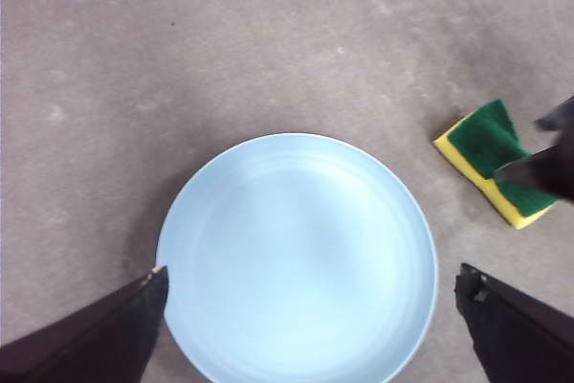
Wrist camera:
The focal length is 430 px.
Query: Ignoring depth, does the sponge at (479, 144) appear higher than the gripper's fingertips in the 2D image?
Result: Yes.
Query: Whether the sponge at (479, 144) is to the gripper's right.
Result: yes
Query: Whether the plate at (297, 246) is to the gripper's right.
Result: no
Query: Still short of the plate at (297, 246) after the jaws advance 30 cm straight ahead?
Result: no
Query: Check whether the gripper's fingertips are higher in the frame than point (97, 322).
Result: Yes.
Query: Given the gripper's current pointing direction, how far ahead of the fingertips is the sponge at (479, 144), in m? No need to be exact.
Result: 0.25 m along the approach axis.
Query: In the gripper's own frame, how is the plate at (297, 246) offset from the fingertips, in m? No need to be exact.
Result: Move the gripper 0.01 m to the left, 0.09 m down and 0.19 m forward.
